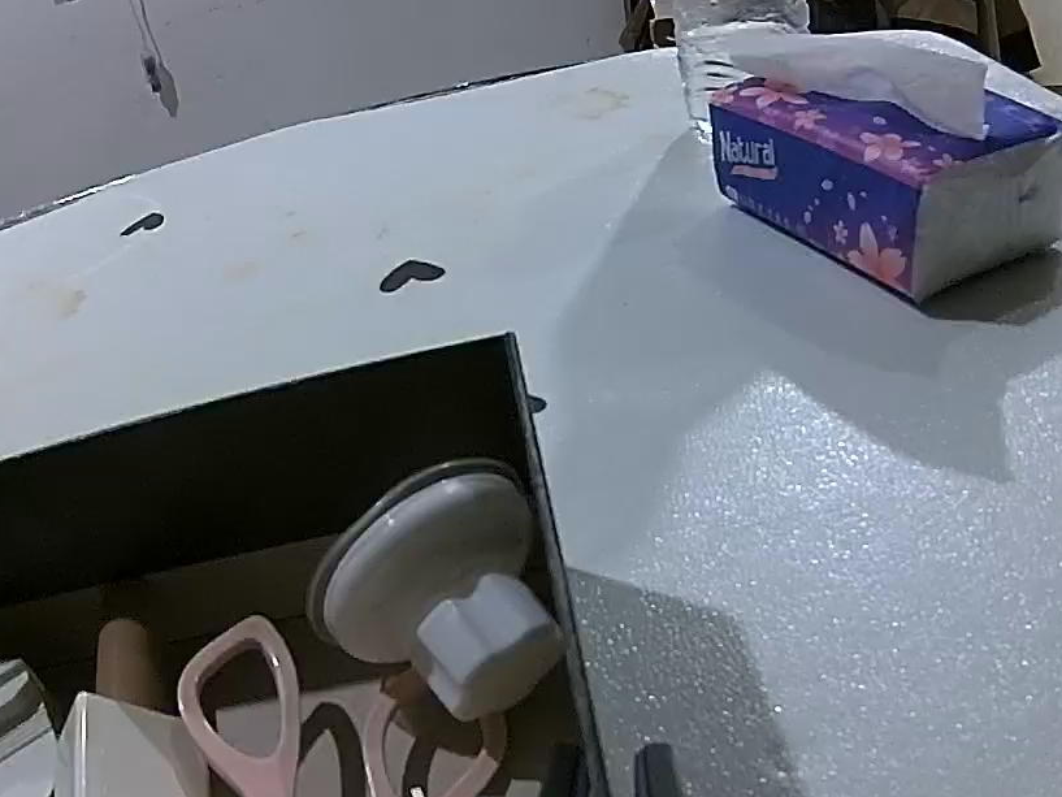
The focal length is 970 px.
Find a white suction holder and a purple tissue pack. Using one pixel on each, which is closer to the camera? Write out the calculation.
White suction holder: pixel (420, 583), depth ≈ 19.1 cm
Purple tissue pack: pixel (911, 207), depth ≈ 29.0 cm
Comparison: 19.1 < 29.0
Answer: white suction holder
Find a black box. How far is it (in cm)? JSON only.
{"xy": [211, 506], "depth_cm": 21.3}
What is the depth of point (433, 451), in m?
0.212
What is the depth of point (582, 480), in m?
0.268
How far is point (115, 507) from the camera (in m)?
0.208
